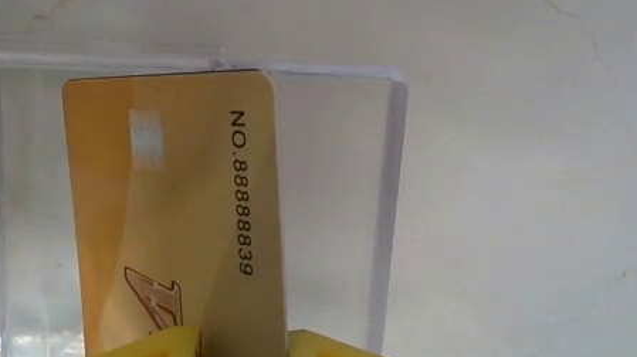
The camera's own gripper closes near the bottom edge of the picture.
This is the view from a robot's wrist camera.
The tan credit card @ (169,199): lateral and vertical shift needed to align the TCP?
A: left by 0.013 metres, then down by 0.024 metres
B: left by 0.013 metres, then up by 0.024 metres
B
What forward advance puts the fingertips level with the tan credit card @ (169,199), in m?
0.012 metres
